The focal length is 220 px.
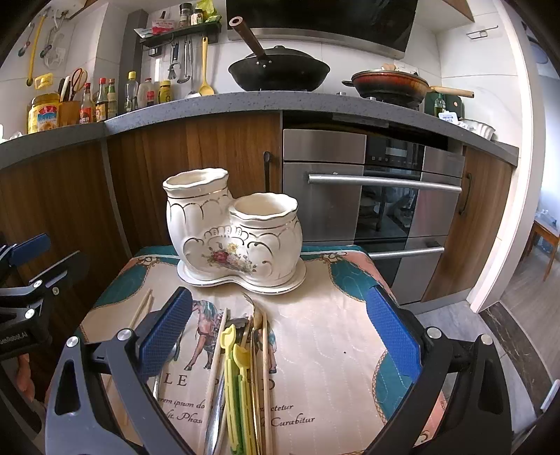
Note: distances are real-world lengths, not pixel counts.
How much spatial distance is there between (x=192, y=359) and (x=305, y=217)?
425 millimetres

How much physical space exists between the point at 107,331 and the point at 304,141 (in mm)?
509

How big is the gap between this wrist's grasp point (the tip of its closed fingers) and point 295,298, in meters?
0.15

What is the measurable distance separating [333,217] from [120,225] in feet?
1.99

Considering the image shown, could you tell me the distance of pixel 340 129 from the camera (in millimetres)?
468

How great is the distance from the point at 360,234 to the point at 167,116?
1.879ft

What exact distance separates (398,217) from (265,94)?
18.88 inches

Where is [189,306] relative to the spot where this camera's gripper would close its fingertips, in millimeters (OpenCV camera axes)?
(-48, 4, -26)

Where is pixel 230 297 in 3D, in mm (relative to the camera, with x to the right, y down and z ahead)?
(-63, 91, 275)

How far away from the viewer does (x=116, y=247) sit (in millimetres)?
495

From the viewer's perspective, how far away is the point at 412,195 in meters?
0.52

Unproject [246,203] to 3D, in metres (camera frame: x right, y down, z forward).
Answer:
(-0.039, -0.033, 0.273)

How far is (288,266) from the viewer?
257 millimetres

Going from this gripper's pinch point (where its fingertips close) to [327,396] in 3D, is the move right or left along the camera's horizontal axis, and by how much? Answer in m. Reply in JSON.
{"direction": "right", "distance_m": 0.044}

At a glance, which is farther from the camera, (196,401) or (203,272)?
(203,272)

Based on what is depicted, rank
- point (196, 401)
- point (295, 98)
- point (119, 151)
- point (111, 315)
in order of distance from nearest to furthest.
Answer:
1. point (196, 401)
2. point (111, 315)
3. point (295, 98)
4. point (119, 151)

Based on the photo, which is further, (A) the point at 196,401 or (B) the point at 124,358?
(A) the point at 196,401

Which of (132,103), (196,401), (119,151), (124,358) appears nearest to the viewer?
(124,358)

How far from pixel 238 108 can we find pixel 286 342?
1.386 ft

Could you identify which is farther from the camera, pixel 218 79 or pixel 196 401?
pixel 218 79

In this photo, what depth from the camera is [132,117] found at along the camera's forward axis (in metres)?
0.37

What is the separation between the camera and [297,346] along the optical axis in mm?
205

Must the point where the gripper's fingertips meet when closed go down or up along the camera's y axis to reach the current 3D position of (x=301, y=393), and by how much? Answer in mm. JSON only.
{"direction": "down", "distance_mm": 113}

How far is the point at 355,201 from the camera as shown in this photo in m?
0.53

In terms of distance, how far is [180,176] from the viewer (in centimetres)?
26.7

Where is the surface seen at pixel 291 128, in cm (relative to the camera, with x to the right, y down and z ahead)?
(3.1, -22.6, 44.5)

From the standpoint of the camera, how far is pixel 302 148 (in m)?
0.46
